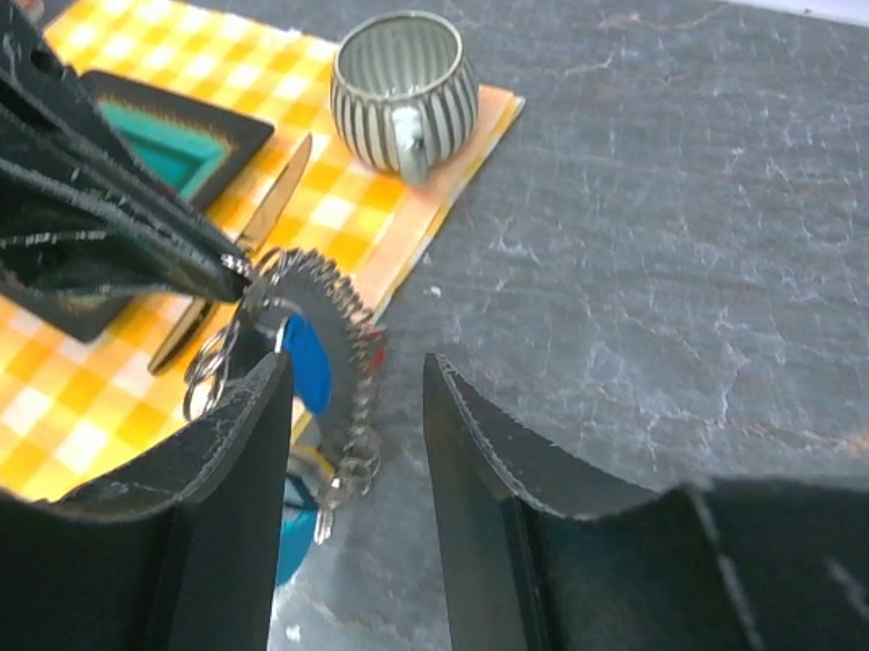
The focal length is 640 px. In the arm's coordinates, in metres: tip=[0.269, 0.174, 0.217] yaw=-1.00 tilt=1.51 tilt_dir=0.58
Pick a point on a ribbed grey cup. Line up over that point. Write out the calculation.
Ribbed grey cup: pixel (389, 116)
Going straight down, the gripper lands at: (429, 566)
Gap right in the image ≈ -0.001 m
Gap up in the image ≈ 0.244 m
Image right, in the arm's axes = (cos(yaw), sin(yaw)) = (cos(-1.00), sin(-1.00)) = (0.540, -0.841)
Image up, in the arm's axes = (-sin(yaw), cos(yaw)) = (0.841, 0.540)
Move = gap right × image right + gap up × image up = -0.001 × (0.540, -0.841) + 0.244 × (0.841, 0.540) = (0.205, 0.133) m
Goal = tip + move = (0.269, 0.174) + (0.205, 0.133) = (0.474, 0.307) m
Length of the move = √(0.205² + 0.133²) = 0.244 m
Lined up before moving (within 0.02 m)? 0.244 ≥ 0.02, so no
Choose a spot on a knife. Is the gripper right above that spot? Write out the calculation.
Knife: pixel (256, 233)
Going straight down, the gripper lands at: (429, 566)
Gap right in the image ≈ -0.103 m
Gap up in the image ≈ 0.217 m
Image right, in the arm's axes = (cos(yaw), sin(yaw)) = (cos(-1.00), sin(-1.00)) = (0.540, -0.841)
Image up, in the arm's axes = (-sin(yaw), cos(yaw)) = (0.841, 0.540)
Move = gap right × image right + gap up × image up = -0.103 × (0.540, -0.841) + 0.217 × (0.841, 0.540) = (0.127, 0.204) m
Goal = tip + move = (0.269, 0.174) + (0.127, 0.204) = (0.396, 0.378) m
Length of the move = √(0.127² + 0.204²) = 0.240 m
Lined up (within 0.02 m)? 0.240 ≥ 0.02, so no
